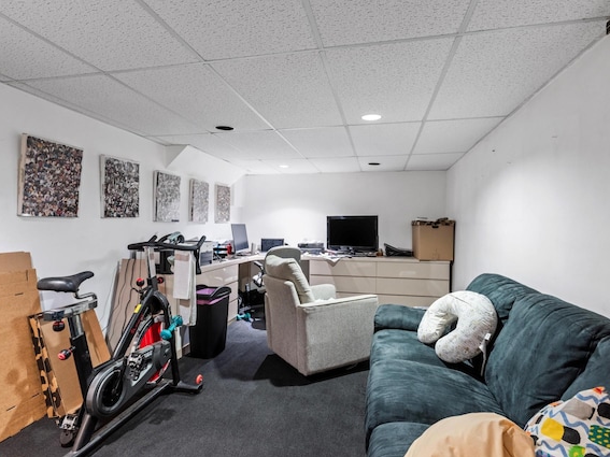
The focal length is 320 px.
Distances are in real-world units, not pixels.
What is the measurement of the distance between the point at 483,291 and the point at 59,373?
9.87 ft

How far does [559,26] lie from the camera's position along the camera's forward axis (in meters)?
1.41

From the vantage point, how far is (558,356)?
1287mm

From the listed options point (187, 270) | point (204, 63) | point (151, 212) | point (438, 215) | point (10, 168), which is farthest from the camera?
point (438, 215)

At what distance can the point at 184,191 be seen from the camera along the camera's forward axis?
4008 mm

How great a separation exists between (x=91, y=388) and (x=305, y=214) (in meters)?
4.15

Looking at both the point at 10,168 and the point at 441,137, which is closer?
the point at 10,168

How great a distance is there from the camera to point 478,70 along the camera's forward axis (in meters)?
1.83

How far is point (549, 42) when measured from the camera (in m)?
1.53

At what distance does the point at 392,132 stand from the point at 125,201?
2.64 m

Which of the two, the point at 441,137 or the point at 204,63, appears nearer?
the point at 204,63

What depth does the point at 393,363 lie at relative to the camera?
1.97 m

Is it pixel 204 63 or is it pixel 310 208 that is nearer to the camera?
pixel 204 63

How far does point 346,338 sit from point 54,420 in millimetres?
2202

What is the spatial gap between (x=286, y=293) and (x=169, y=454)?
4.44ft

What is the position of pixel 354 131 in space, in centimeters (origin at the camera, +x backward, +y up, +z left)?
(-308, 92, -47)

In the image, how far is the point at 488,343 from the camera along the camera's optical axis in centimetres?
193

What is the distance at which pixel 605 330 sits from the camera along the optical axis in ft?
3.94

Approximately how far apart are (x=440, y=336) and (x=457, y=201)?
254 centimetres

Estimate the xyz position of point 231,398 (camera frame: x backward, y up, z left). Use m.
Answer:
(-2.45, -1.30, 0.56)

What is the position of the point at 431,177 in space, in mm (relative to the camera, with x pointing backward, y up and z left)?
(-5173, 809, -2026)

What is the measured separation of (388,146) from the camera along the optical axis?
11.9 ft

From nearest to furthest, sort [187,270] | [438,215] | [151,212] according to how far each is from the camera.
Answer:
1. [187,270]
2. [151,212]
3. [438,215]
